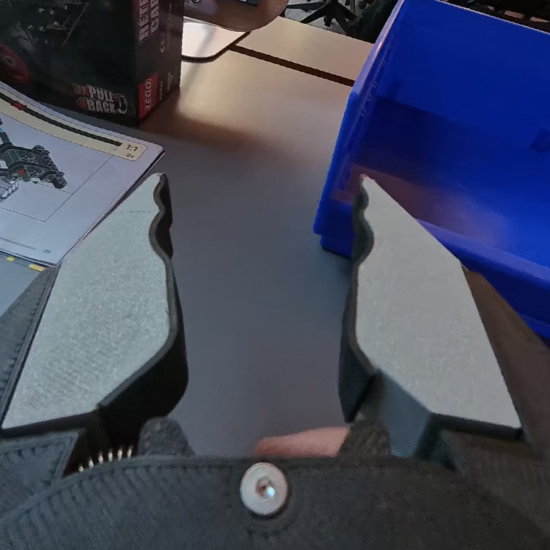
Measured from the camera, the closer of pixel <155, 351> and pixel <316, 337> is pixel <155, 351>.
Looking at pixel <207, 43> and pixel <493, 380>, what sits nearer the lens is pixel <493, 380>.
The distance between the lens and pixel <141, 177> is 26.2 cm.
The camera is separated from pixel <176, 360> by 7.9 cm.
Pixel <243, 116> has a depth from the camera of 33.9 cm.
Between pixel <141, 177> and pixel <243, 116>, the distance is 12.5 cm.
